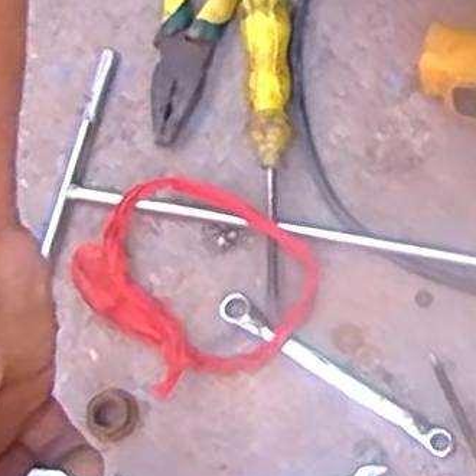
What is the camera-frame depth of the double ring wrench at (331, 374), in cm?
46.0
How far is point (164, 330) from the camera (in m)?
0.467
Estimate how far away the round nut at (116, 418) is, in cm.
45.3
